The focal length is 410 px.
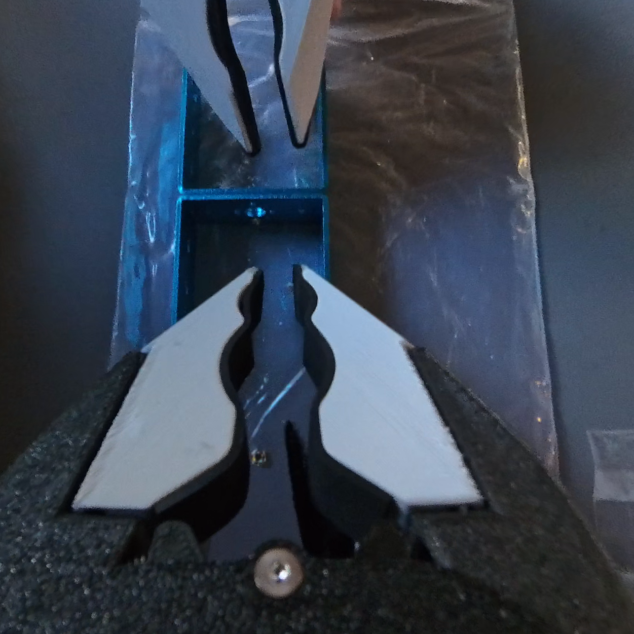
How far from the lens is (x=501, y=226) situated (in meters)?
0.181

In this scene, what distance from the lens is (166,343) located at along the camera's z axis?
9.4cm

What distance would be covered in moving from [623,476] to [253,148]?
187mm

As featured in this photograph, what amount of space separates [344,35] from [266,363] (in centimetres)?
15.7

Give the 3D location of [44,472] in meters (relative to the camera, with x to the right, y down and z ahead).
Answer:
(-0.046, 0.026, 0.065)

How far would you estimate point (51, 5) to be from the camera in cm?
18.4

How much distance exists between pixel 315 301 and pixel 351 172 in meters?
0.091

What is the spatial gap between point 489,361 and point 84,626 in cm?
15.8

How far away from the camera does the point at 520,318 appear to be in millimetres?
175

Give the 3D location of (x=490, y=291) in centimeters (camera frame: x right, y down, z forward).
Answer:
(7.1, -1.1, 17.6)

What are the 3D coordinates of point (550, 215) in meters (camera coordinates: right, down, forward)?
(0.099, -0.044, 0.183)

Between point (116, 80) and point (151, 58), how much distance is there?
19mm

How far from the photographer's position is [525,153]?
0.614 ft

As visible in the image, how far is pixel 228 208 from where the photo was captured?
15.6 cm

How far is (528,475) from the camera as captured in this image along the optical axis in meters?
0.071

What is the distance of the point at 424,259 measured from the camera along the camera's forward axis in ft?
0.578

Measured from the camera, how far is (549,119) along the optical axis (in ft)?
0.626
